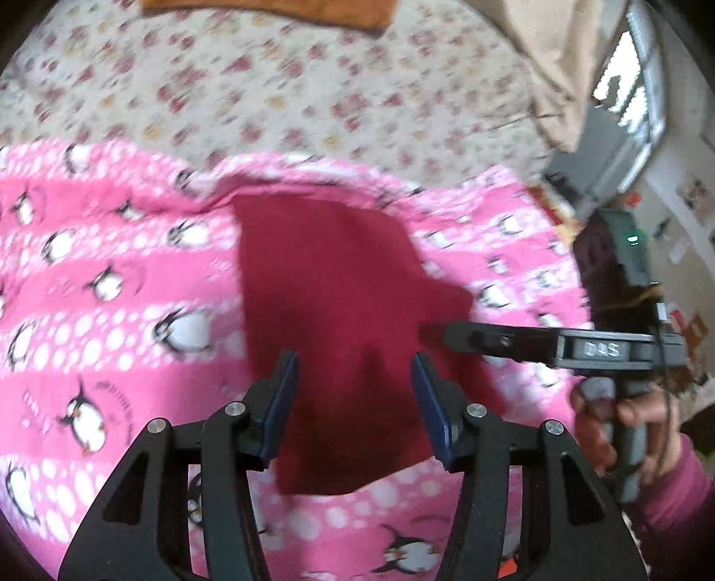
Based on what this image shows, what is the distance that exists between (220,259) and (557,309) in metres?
0.505

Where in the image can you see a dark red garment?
[340, 340]

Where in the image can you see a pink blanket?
[112, 286]

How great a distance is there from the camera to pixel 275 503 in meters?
0.132

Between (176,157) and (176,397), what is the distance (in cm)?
28.8

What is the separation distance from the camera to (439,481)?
0.170m

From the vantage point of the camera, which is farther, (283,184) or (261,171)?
(283,184)

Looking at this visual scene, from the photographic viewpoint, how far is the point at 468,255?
1.454 feet

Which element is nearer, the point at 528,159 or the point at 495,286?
the point at 495,286

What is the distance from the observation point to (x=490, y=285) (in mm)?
381

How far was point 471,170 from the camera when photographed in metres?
0.517

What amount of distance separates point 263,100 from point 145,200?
20.3 centimetres

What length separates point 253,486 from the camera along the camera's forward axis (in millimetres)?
134

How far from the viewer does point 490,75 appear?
42.0cm

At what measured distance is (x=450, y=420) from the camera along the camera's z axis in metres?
0.074

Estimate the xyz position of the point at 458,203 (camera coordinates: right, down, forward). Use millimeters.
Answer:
(200, -171, 481)

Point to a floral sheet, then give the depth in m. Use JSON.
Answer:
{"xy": [268, 90], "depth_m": 0.290}

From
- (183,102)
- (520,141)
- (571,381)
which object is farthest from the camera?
(520,141)

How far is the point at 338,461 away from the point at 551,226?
24.48 inches

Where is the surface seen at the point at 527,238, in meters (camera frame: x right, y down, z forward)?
(0.352, -0.111, 0.474)
